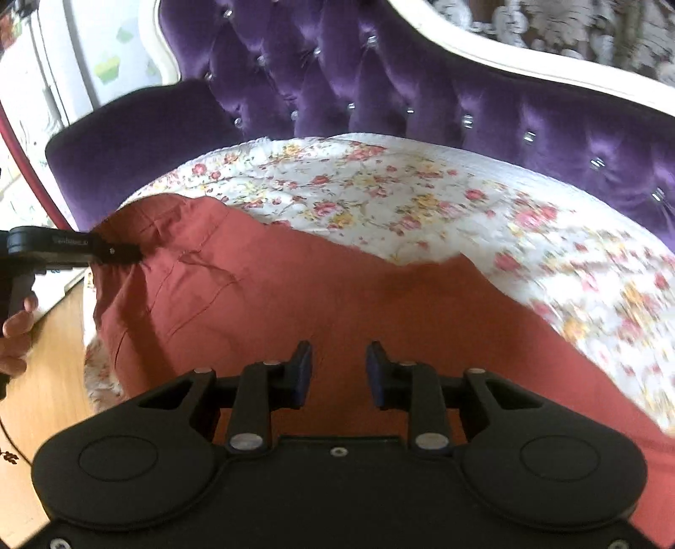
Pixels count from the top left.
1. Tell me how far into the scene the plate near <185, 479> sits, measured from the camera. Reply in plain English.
The camera can't see the plate from here.
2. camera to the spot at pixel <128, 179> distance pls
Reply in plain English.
In this image, the depth of the spot at pixel <128, 179> is roughly 42 centimetres.
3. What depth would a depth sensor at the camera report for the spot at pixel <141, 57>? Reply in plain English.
The range from the camera to the spot at pixel <141, 57> is 47 centimetres.
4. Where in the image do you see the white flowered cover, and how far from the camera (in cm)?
<379, 185>, 36 centimetres
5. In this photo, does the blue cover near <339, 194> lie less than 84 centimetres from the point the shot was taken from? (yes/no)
No blue cover in view, so I can't say.
